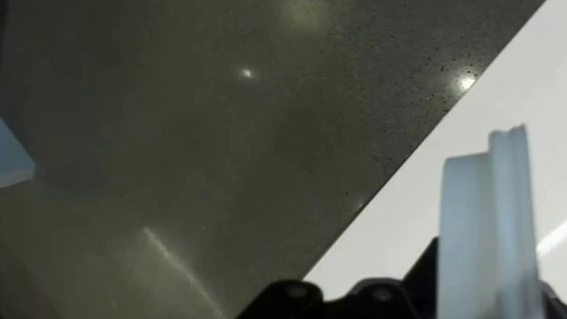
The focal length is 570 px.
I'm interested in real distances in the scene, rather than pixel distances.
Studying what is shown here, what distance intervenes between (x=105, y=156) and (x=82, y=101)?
0.223 meters

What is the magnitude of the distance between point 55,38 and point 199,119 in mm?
763

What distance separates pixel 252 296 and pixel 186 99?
0.705m

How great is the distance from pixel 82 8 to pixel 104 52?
0.164 metres

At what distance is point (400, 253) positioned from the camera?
0.390 meters

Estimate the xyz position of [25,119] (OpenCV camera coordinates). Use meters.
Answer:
(-1.104, -0.165, 2.618)

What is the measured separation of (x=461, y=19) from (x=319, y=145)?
1.757ft

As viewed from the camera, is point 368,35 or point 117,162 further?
point 117,162

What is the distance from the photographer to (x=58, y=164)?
2550 mm

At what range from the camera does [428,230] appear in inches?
14.51

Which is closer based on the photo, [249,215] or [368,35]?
[368,35]

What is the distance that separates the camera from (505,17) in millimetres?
1157

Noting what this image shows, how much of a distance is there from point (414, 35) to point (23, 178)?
6.660ft

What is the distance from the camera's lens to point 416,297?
0.126m

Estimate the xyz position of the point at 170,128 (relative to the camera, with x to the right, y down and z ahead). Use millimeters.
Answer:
(-377, -103, 1993)

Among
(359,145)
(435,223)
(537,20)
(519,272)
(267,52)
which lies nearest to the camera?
(519,272)

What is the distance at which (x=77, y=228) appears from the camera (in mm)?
2625

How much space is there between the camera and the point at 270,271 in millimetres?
1880

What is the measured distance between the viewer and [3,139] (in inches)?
104.75

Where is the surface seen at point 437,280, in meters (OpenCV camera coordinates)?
(0.036, 0.028, 0.126)

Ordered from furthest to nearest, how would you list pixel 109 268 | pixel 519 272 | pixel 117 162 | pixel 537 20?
pixel 109 268 → pixel 117 162 → pixel 537 20 → pixel 519 272

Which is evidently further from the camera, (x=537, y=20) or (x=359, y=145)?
(x=359, y=145)

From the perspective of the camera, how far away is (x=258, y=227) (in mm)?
1851
